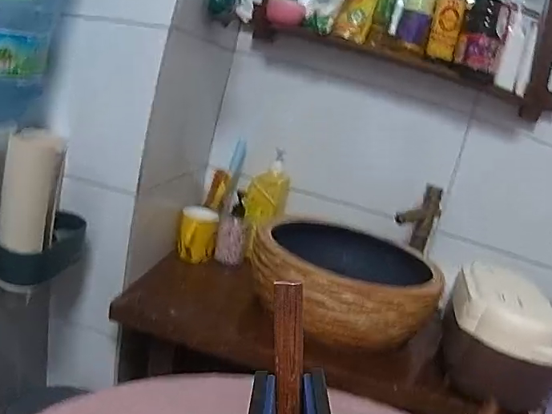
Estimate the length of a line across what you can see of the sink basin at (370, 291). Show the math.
Actual size ≈ 34.7 cm
Edges: (251, 256), (432, 316)
Size in pixels = √((432 - 251)² + (316 - 256)²) = 191 px
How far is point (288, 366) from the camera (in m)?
0.111
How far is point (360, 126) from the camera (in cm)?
112.8
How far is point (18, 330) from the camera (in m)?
0.819
